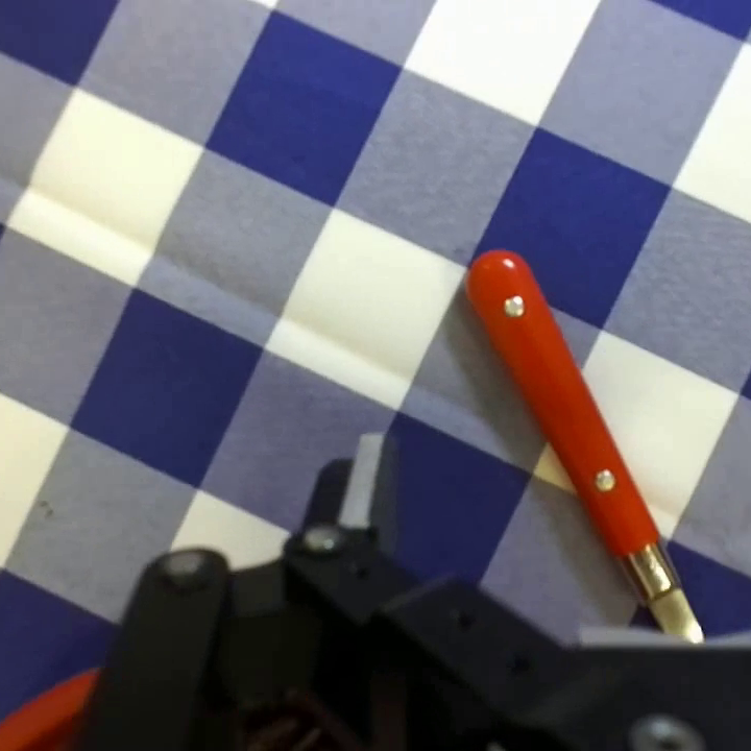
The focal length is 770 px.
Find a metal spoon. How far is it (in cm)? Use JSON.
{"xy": [566, 412], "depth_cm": 19.9}
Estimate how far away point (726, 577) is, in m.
0.20
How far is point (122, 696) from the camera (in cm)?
8.5
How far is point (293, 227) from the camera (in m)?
0.21
